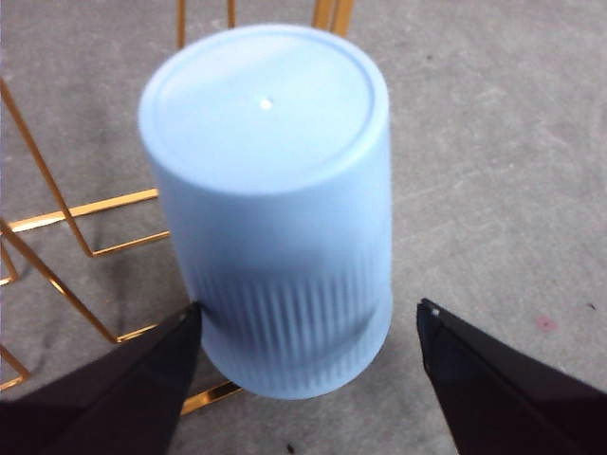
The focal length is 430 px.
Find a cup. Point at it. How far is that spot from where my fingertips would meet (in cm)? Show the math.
Where the fingertips would meet: pixel (310, 315), depth ≈ 13.3 cm
Cup: pixel (276, 190), depth ≈ 8.5 cm
Forward = object depth - fingertip depth = 8.5 - 13.3 = -4.8 cm
Right of the fingertips ≈ -0.7 cm
Down from the fingertips ≈ -3.4 cm
Total distance = √(forward² + right² + down²) = √((-4.8)² + (-0.7)² + (-3.4)²) = 5.9 cm
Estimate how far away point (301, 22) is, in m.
0.41
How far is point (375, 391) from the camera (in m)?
0.21
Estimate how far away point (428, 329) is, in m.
0.12
